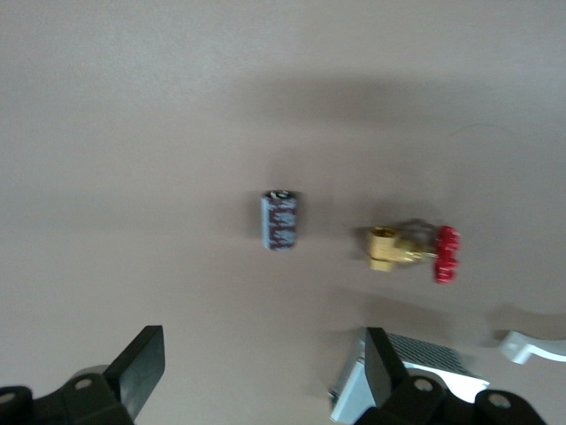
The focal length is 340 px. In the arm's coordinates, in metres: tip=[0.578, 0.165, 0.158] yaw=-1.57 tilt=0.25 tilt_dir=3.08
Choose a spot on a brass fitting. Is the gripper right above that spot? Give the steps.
Brass fitting: pixel (387, 250)
Spot straight below the gripper: (276, 235)
Error right in the picture: about 0.098 m
Error up in the picture: about -0.017 m
Picture right, in the arm's axes = (cos(yaw), sin(yaw)) = (cos(-1.57), sin(-1.57)) = (0.001, -1.000)
Picture up, in the arm's axes = (-sin(yaw), cos(yaw)) = (1.000, 0.001)
Move = error right * picture right + error up * picture up = 0.098 * (0.001, -1.000) + (-0.017) * (1.000, 0.001) = (-0.017, -0.098) m
New position = tip + move = (0.578, 0.165) + (-0.017, -0.098) = (0.561, 0.067) m
Length of the move = sqrt((-0.017)^2 + (-0.098)^2) = 0.099 m
Lined up (within 0.02 m)? 0.099 >= 0.02, so no
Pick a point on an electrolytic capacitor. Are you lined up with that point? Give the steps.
Electrolytic capacitor: pixel (278, 203)
Spot straight below the gripper: (276, 235)
Error right in the picture: about 0.002 m
Error up in the picture: about 0.028 m
Picture right, in the arm's axes = (cos(yaw), sin(yaw)) = (cos(-1.57), sin(-1.57)) = (0.001, -1.000)
Picture up, in the arm's axes = (-sin(yaw), cos(yaw)) = (1.000, 0.001)
Move = error right * picture right + error up * picture up = 0.002 * (0.001, -1.000) + 0.028 * (1.000, 0.001) = (0.028, -0.002) m
New position = tip + move = (0.578, 0.165) + (0.028, -0.002) = (0.606, 0.163) m
Length of the move = sqrt(0.028^2 + (-0.002)^2) = 0.028 m
Lined up (within 0.02 m)? 0.028 >= 0.02, so no
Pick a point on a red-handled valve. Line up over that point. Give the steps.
Red-handled valve: pixel (448, 238)
Spot straight below the gripper: (276, 235)
Error right in the picture: about 0.144 m
Error up in the picture: about -0.001 m
Picture right, in the arm's axes = (cos(yaw), sin(yaw)) = (cos(-1.57), sin(-1.57)) = (0.001, -1.000)
Picture up, in the arm's axes = (-sin(yaw), cos(yaw)) = (1.000, 0.001)
Move = error right * picture right + error up * picture up = 0.144 * (0.001, -1.000) + (-0.001) * (1.000, 0.001) = (-0.001, -0.144) m
New position = tip + move = (0.578, 0.165) + (-0.001, -0.144) = (0.577, 0.021) m
Length of the move = sqrt((-0.001)^2 + (-0.144)^2) = 0.144 m
Lined up to begin with (within 0.02 m)? 0.144 >= 0.02, so no
